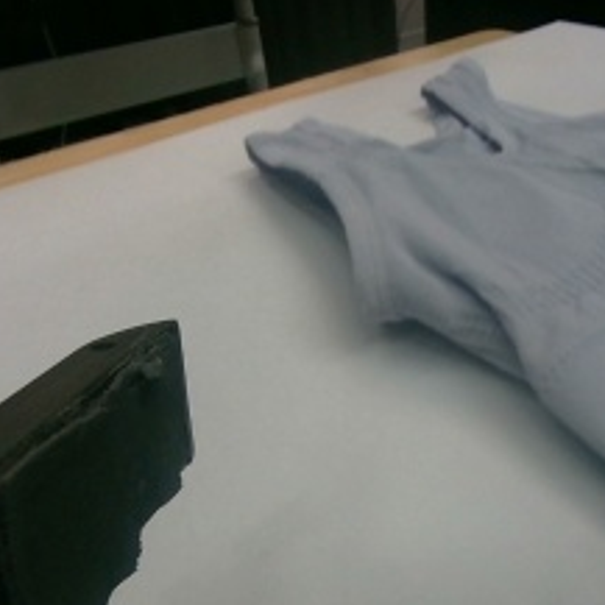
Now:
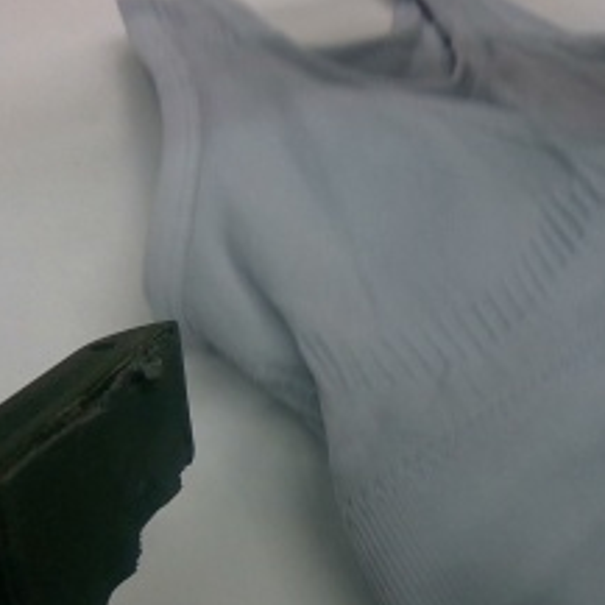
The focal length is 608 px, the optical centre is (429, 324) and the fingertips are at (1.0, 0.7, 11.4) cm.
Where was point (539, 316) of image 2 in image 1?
out of view
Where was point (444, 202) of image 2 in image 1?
[538, 212]
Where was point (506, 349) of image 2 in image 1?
out of view
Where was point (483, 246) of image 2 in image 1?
[574, 233]
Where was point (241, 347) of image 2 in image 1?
[437, 306]
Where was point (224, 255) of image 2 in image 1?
[408, 254]
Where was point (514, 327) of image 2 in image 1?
out of view
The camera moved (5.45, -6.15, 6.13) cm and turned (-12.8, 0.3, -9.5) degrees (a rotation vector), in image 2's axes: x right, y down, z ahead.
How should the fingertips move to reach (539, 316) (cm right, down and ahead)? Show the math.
Match in image 1: out of view, so can't triangulate
Estimated depth ≈ 17.6 cm
Right of the camera = (x − centre x) × depth ÷ focal length = (539 − 429) × 17.6 ÷ 608 = 3.2 cm
Down from the camera = (y − centre y) × depth ÷ focal length = (316 − 324) × 17.6 ÷ 608 = -0.2 cm
From the fingertips = (right, down, depth) − fingertips = (3.2, -0.2, 17.6) − (1.0, 0.7, 11.4) = (2.2, -0.9, 6.2) cm
Between the fingers? no
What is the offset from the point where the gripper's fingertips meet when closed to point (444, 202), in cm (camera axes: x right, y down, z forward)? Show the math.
Match in image 1: (538, 212)
Lens distortion: small
Without the rotation = (538, 212) rotated by (12.8, -0.3, 9.5) degrees = (572, 85)
Shift in x = 572 − 444 = 128 px
Pixels from centre = 572 − 429 = 143 px
Depth = (focal length × move right − pixels from centre × move ahead) ÷ shift = (608 × 5.45 − 143 × 6.13) ÷ 128 = (3313.6 − 876.59) ÷ 128 = 2437.01 ÷ 128 = 19.0 cm
Right of the camera = (x − centre x) × depth ÷ focal length = (444 − 429) × 19.0 ÷ 608 = 0.5 cm
Down from the camera = (y − centre y) × depth ÷ focal length = (202 − 324) × 19.0 ÷ 608 = -3.8 cm
From the fingertips = (right, down, depth) − fingertips = (0.5, -3.8, 19.0) − (1.0, 0.7, 11.4) = (-0.5, -4.5, 7.6) cm
Between the fingers? no
